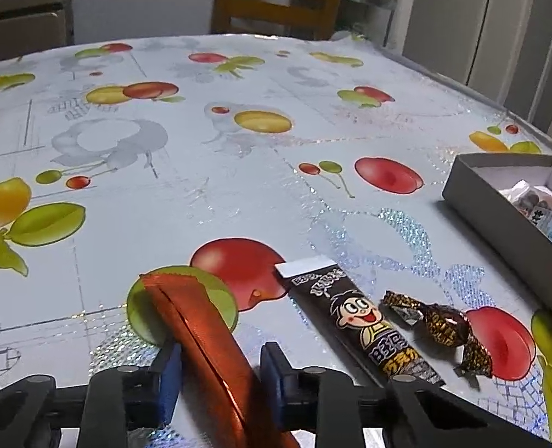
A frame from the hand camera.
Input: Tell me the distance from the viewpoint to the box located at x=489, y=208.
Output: 26.9 centimetres
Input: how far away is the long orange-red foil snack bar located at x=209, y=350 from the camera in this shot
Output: 14.1 centimetres
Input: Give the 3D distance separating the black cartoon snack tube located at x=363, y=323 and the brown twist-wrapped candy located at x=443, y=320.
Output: 4.4 centimetres
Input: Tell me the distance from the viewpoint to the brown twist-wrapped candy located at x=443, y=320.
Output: 18.9 centimetres
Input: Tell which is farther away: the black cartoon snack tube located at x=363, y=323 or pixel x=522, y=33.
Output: pixel x=522, y=33
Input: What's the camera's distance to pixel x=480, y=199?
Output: 27.5 centimetres
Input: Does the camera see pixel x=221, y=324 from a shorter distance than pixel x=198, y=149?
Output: yes
